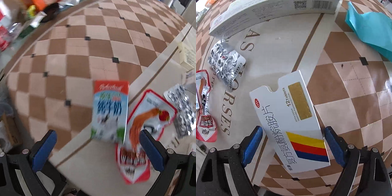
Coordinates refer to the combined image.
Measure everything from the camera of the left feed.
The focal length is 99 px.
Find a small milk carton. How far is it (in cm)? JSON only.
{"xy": [109, 111], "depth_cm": 13.7}
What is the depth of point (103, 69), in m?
0.186
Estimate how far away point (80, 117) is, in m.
0.178
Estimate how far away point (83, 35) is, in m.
0.199
